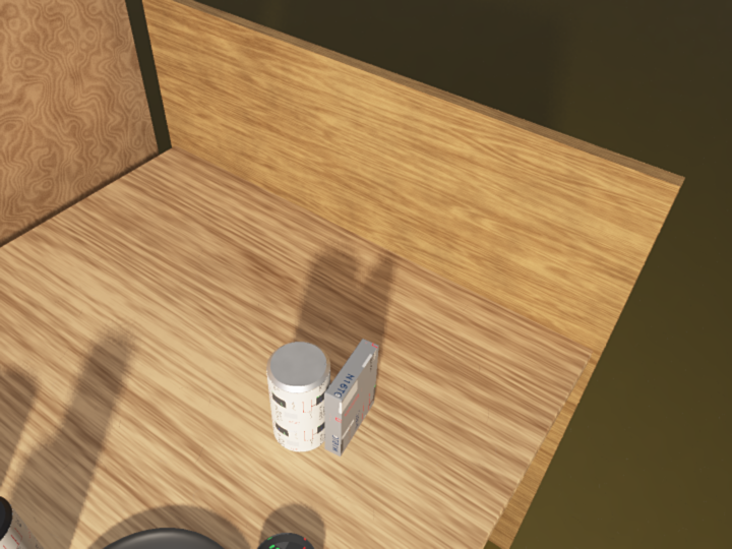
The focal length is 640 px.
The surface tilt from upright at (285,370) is 90°.
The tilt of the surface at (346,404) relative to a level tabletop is 90°.
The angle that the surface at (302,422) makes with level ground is 90°.
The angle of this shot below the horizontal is 44°.
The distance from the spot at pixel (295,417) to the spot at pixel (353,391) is 6.6 centimetres.
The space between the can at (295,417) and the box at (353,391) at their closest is 0.4 centimetres.
